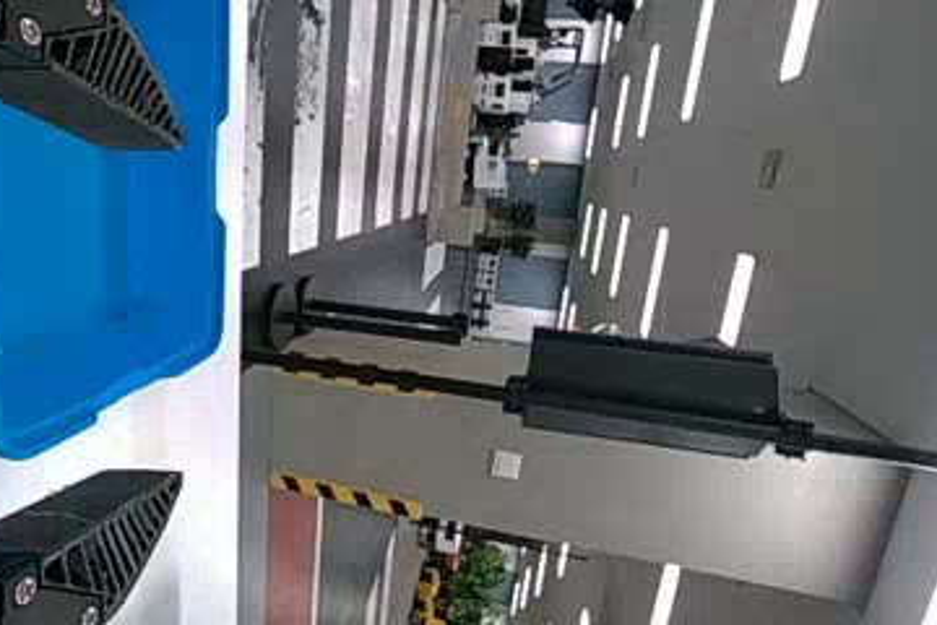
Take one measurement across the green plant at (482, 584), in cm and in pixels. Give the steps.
True span ≈ 89.9 cm
Opposite edges: (448, 584), (501, 584)
Apparent span = 501 - 448 = 53 px
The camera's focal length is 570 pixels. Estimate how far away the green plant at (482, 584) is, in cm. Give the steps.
Depth = focal length × true span / apparent span = 570 × 89.9 / 53 = 966.8 cm
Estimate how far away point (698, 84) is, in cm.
565.7
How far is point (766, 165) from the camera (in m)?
3.84
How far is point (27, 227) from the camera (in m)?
0.38
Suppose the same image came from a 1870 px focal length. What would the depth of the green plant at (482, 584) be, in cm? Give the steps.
Depth = focal length × true span / apparent span = 1870 × 89.9 / 53 = 3171.9 cm
